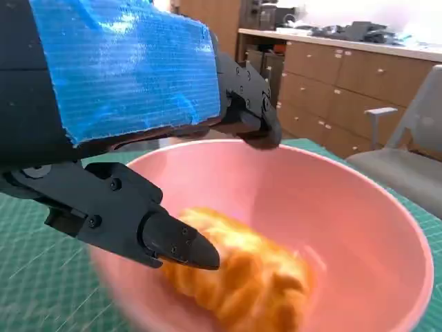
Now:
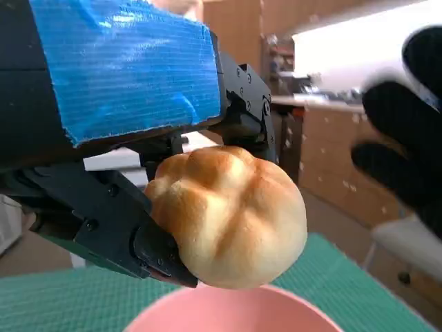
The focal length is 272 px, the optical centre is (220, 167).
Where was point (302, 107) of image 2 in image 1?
[285, 40]
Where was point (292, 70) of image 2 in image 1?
[275, 2]
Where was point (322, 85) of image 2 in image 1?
[306, 17]
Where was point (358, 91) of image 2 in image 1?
[343, 26]
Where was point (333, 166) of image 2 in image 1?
[310, 104]
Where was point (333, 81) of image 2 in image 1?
[318, 13]
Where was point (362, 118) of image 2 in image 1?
[346, 54]
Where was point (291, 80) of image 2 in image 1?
[274, 11]
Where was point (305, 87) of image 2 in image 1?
[289, 21]
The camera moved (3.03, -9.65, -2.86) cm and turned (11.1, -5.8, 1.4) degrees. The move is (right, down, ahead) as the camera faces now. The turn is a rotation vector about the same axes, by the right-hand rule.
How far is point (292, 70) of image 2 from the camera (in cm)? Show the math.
Same point in image 1: (275, 2)
Lens distortion: small
With the camera's turn undone = (275, 2) rotated by (-11.1, 5.8, -1.4) degrees = (295, 63)
Shift in y = 63 - 70 = -7 px, too small to triangulate
Depth by eye: about 292.5 cm
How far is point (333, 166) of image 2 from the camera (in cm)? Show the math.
Same point in image 1: (310, 104)
Lens distortion: small
With the camera's turn undone = (310, 104) rotated by (-11.1, 5.8, -1.4) degrees = (338, 154)
Shift in y = 154 - 166 = -12 px
Pixels from centre = 154 - 167 = -13 px
Depth = (focal length * move down - pixels from centre * move ahead) / shift = (272 * (-9.65) - (-13) * (-2.86)) / (-12) = (-2624.8 - 37.18) / (-12) = -2661.98 / (-12) = 221.8 cm
